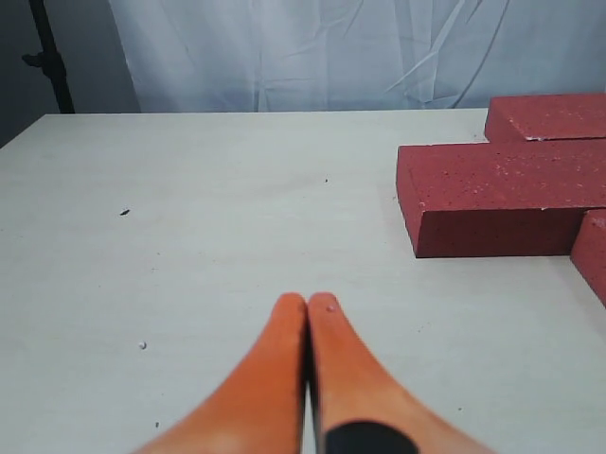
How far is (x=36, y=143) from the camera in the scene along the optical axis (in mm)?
614

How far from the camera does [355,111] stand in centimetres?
74.0

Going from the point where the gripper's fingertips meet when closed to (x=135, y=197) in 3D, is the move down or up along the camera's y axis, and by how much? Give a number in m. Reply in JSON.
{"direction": "up", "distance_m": 0.041}

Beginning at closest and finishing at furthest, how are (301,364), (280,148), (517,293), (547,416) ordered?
1. (301,364)
2. (547,416)
3. (517,293)
4. (280,148)

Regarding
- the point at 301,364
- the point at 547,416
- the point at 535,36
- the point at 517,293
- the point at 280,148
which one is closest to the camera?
the point at 301,364

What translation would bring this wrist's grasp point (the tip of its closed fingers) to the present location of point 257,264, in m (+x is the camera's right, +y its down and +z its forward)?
(-0.040, 0.018, 0.277)

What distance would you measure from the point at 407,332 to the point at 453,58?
1.631ft

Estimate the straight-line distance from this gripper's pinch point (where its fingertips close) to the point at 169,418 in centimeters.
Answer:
20.3

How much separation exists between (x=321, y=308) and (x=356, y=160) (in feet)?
1.49

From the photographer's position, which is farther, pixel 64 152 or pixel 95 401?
pixel 64 152

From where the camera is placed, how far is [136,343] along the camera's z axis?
1.081 feet

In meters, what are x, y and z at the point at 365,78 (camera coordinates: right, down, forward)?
(0.098, -0.194, 0.711)

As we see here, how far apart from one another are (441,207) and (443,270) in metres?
0.05

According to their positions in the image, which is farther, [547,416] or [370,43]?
[370,43]

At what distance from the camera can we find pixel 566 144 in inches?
17.94

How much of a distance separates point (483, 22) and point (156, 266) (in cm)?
55.7

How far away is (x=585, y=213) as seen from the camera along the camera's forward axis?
0.36 metres

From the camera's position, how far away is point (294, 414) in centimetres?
6.7

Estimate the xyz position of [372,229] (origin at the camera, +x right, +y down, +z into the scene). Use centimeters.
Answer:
(6.6, 2.2, 43.3)

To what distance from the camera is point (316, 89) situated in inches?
28.47

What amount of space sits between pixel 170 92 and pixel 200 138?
177 mm

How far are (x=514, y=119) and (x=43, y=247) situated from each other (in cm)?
48.8

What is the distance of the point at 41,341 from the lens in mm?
334

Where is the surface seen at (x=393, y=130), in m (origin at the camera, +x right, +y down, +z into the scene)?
(0.121, -0.100, 0.614)

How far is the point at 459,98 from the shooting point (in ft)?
2.37

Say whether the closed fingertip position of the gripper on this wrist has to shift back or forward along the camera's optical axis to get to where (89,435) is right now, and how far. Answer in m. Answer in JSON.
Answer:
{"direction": "forward", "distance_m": 0.154}

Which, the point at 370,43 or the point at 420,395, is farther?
the point at 370,43
